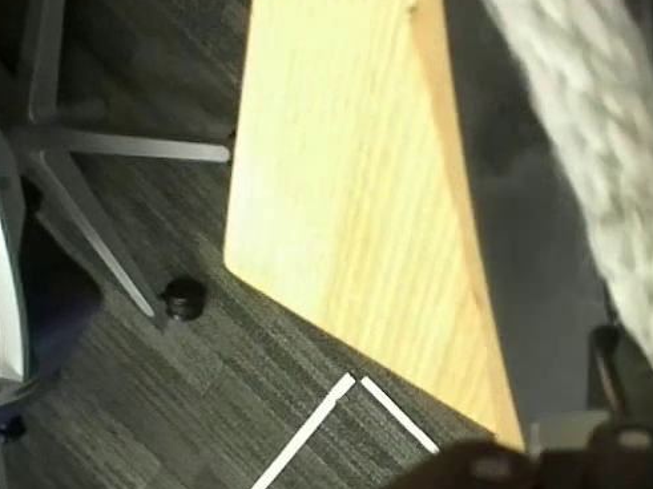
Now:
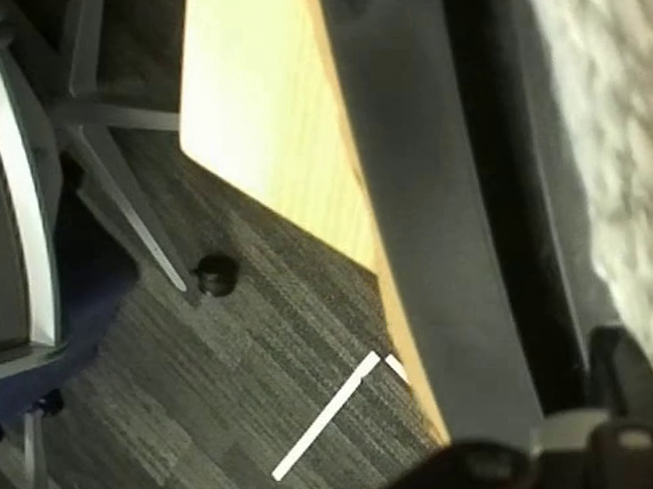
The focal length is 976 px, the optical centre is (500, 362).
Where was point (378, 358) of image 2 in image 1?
[353, 380]
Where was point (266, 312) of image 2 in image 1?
[236, 336]
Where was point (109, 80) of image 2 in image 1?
[69, 103]
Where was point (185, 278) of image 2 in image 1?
[151, 302]
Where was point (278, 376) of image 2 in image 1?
[250, 399]
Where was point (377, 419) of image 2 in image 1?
[352, 440]
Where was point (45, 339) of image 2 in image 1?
[13, 375]
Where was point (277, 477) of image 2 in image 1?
out of view
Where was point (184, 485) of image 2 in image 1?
out of view
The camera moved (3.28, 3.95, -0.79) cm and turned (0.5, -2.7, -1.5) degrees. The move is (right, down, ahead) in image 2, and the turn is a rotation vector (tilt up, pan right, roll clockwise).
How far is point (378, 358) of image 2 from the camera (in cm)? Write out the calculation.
Same point in image 1: (353, 380)
Lens distortion: small
Corrected for the turn = (353, 380) rotated by (-0.5, 2.7, 1.5) degrees = (399, 385)
Disparity in y = 385 - 358 = 27 px
Pixels from centre = 385 - 362 = 23 px
Depth = (focal length × move down - pixels from centre × move ahead) / disparity = (976 × 3.95 - 23 × (-0.79)) / 27 = (3855.2 - (-18.17)) / 27 = 3873.37 / 27 = 143.5 cm
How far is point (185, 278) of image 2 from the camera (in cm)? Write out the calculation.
Same point in image 1: (151, 302)
Lens distortion: small
Corrected for the turn = (151, 302) rotated by (-0.5, 2.7, 1.5) degrees = (204, 303)
Disparity in y = 303 - 278 = 25 px
Pixels from centre = 303 - 362 = -59 px
Depth = (focal length × move down - pixels from centre × move ahead) / disparity = (976 × 3.95 - (-59) × (-0.79)) / 25 = (3855.2 - 46.61) / 25 = 3808.59 / 25 = 152.3 cm
